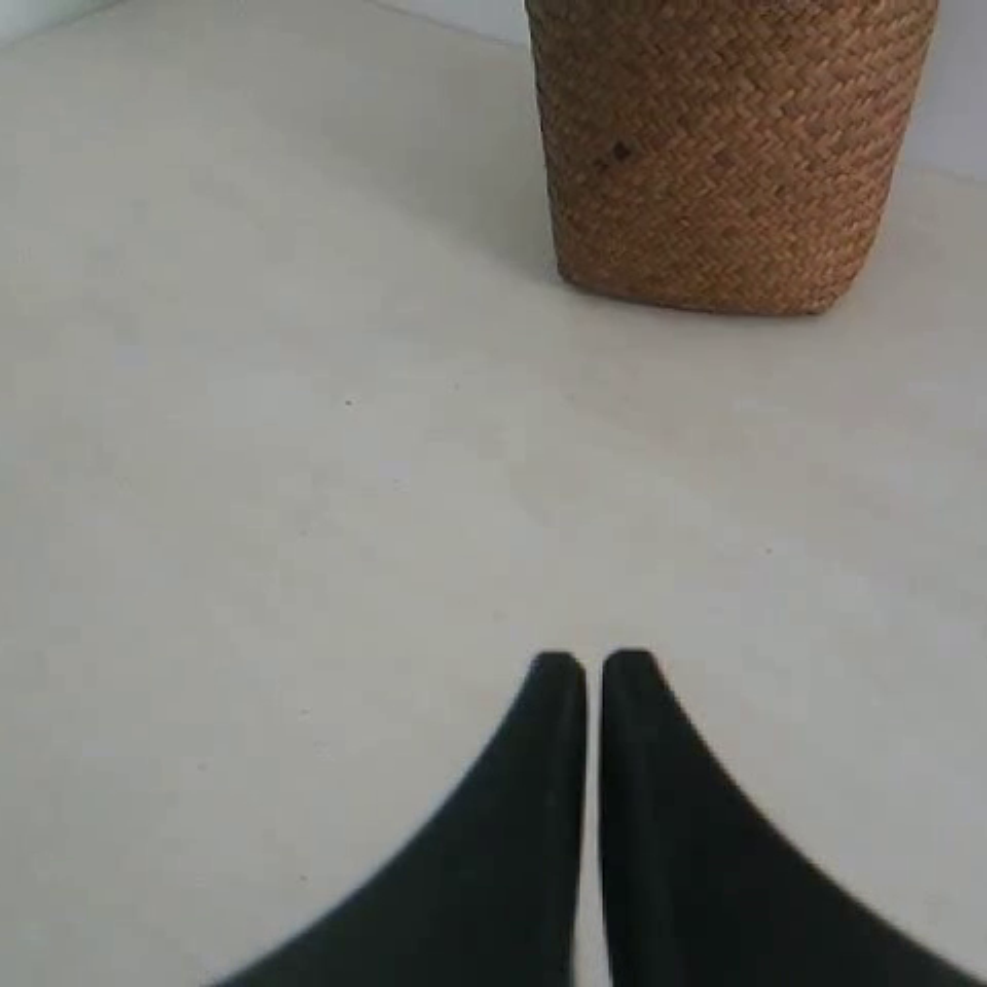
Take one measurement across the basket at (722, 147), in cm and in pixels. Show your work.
True size ≈ 18.8 cm
Opposite edges: (545, 158), (897, 158)
Apparent size = 897 - 545 = 352 px
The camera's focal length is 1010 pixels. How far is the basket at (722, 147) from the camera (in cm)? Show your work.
Depth = focal length × true size / apparent size = 1010 × 18.8 / 352 = 53.9 cm
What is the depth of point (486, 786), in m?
0.085
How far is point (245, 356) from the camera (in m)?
0.576
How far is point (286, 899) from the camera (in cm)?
35.3
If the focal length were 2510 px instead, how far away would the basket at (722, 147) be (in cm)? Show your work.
Depth = focal length × true size / apparent size = 2510 × 18.8 / 352 = 134.1 cm
